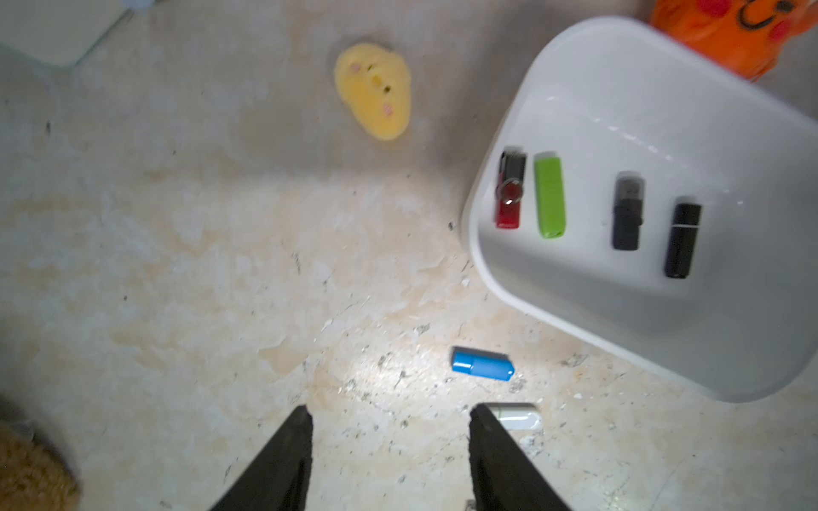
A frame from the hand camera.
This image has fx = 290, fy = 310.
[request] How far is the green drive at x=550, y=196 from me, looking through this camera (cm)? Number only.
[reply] 22.4
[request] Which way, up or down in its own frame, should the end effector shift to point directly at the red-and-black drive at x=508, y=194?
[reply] up
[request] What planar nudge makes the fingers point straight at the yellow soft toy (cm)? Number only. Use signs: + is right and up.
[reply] [-1.9, 9.3]
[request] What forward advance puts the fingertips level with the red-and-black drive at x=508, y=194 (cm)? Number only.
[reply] 15.8
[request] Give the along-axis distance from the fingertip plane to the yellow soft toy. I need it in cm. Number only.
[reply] 16.1
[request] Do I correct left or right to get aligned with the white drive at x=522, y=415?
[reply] right
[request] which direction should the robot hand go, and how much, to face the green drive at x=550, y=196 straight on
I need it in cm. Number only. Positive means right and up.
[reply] [11.6, 2.6]
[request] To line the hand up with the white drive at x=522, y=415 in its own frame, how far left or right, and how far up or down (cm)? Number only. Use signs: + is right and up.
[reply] [10.6, -14.2]
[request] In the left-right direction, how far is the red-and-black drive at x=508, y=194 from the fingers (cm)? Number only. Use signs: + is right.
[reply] 8.4
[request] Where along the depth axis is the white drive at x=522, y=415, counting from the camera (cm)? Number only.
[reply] 25.1
